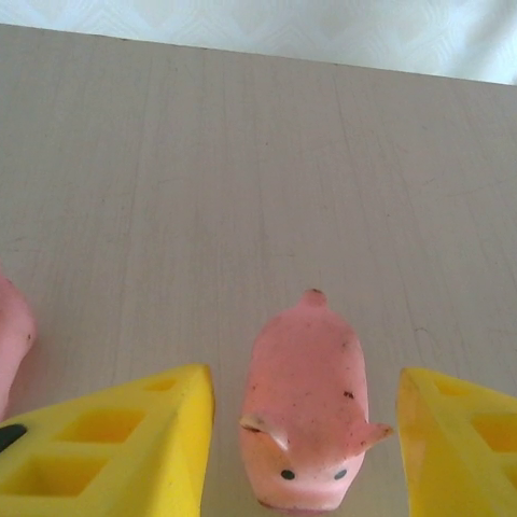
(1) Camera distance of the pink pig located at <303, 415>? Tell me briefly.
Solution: 85 millimetres, roughly.
